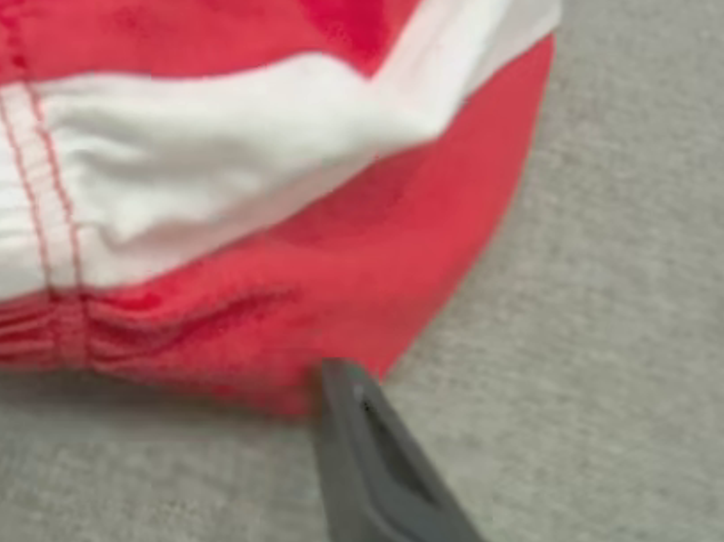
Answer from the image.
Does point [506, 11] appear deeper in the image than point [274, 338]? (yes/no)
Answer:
Yes
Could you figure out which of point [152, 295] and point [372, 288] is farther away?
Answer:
Point [372, 288]
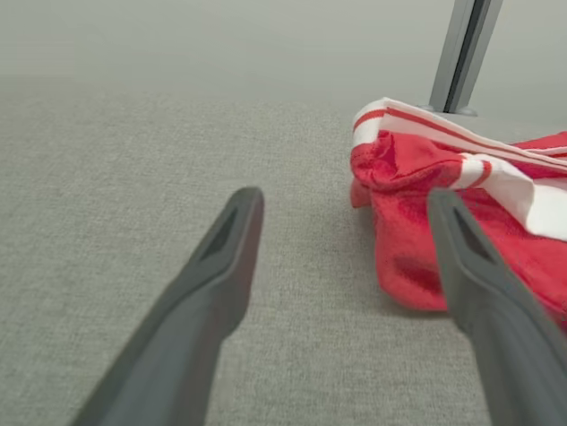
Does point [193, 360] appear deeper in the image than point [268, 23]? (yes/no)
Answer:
No
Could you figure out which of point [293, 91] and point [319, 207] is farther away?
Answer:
Point [293, 91]
